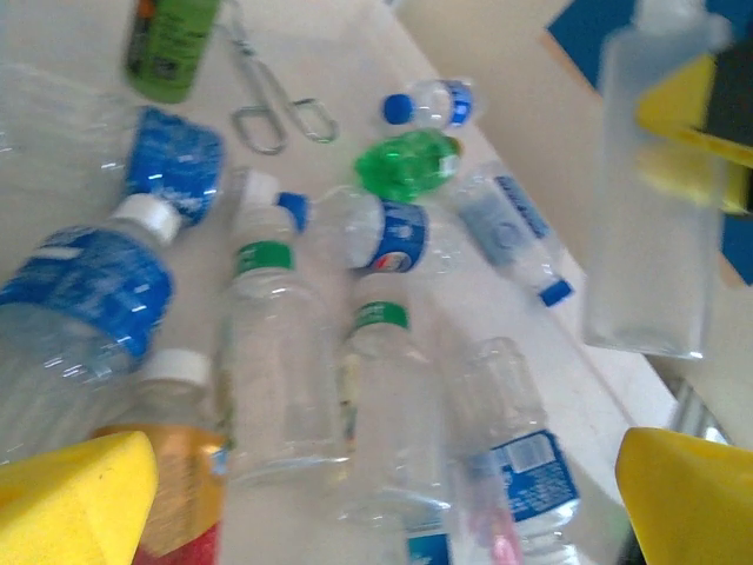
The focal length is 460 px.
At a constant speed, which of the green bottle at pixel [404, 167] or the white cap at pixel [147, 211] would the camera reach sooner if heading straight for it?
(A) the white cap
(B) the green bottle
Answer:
(A) the white cap
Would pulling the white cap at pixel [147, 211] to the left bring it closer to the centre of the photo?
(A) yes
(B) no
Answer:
(B) no
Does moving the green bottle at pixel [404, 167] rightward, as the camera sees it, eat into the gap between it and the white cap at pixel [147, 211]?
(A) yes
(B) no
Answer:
(B) no
